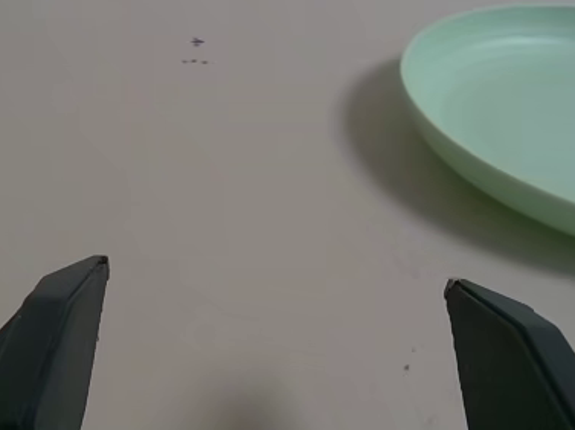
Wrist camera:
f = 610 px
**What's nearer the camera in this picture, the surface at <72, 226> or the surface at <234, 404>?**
the surface at <234, 404>

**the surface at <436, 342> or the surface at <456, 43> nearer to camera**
the surface at <436, 342>

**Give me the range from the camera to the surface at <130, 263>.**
0.198 m

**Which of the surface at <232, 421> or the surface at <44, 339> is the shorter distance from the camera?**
the surface at <44, 339>

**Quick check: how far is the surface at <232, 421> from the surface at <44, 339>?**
0.078 m

